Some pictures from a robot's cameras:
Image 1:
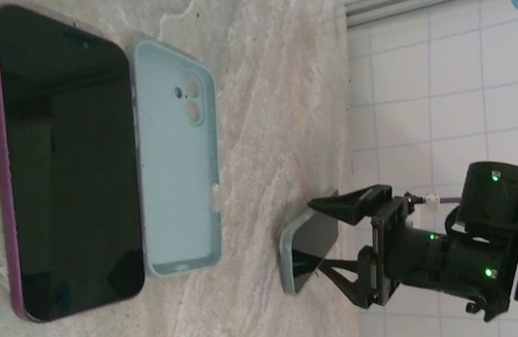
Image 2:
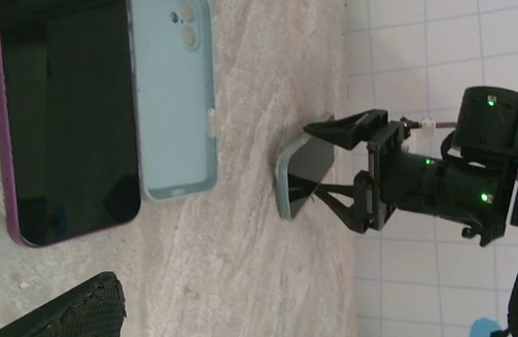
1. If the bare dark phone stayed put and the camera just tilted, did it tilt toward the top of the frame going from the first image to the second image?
No.
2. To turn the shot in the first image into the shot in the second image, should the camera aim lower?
Yes.
